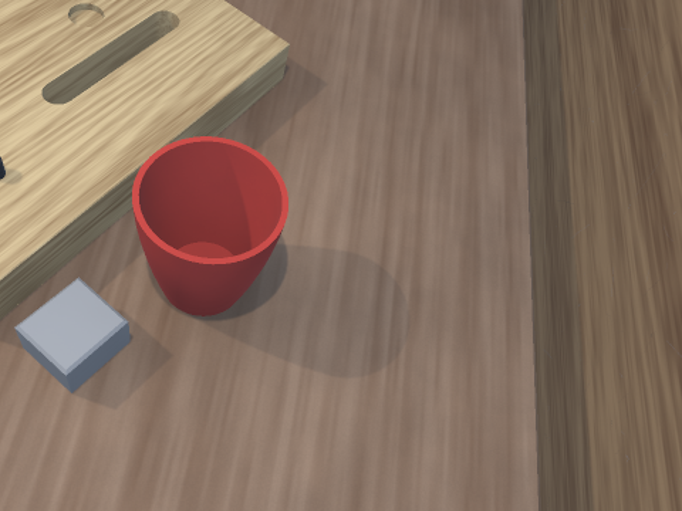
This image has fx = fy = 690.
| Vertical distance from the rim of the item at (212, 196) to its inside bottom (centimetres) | 6 |
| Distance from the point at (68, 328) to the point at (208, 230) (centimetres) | 8 |
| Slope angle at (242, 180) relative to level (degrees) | 83 |
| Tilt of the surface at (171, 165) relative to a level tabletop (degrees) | 86 |
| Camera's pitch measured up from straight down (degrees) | 33 |
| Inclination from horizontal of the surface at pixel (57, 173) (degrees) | 0 |
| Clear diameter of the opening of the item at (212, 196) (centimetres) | 5 |
